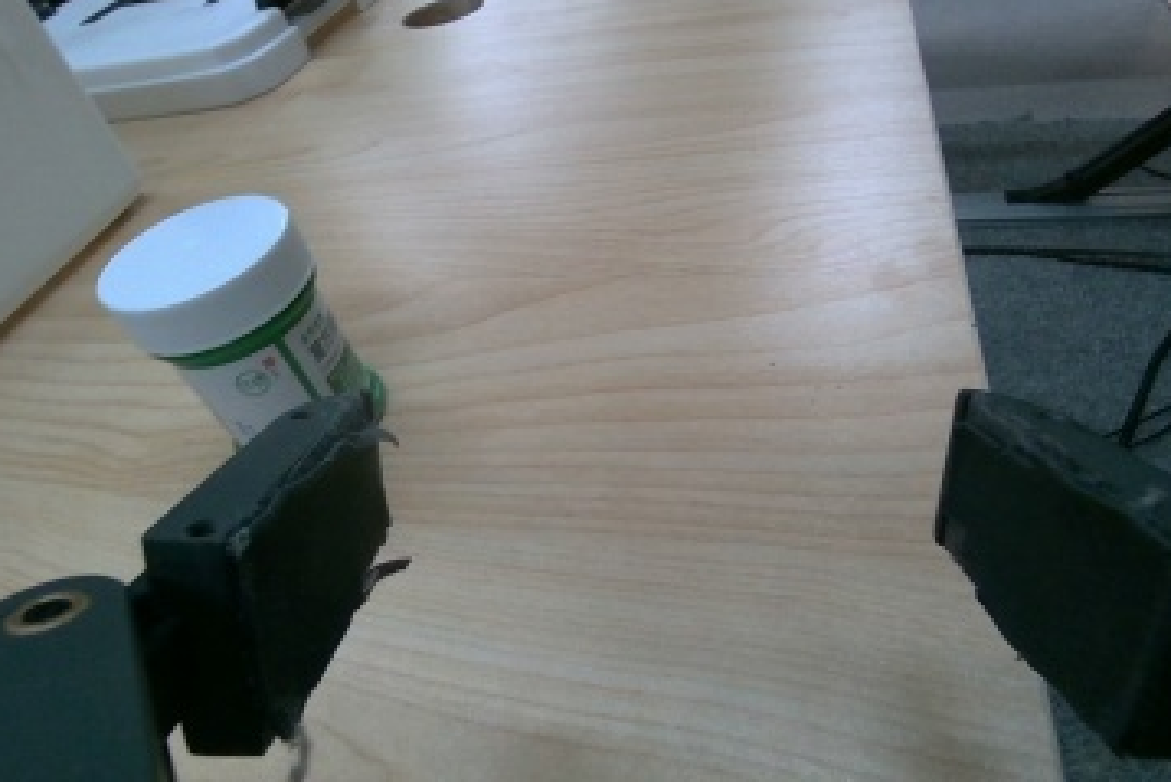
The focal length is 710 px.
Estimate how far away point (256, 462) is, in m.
0.076
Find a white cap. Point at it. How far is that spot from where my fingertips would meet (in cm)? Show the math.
Where the fingertips would meet: pixel (659, 443), depth ≈ 11.2 cm
White cap: pixel (207, 273), depth ≈ 13.6 cm
Ahead = object depth − fingertip depth = 13.6 − 11.2 = 2.4 cm
Right of the fingertips ≈ -8.5 cm
Down from the fingertips ≈ -3.1 cm
Straight-line distance = √(ahead² + right² + down²) = √(2.4² + (-8.5)² + (-3.1)²) = 9.4 cm
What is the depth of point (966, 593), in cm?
11.9
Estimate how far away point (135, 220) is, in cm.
28.3
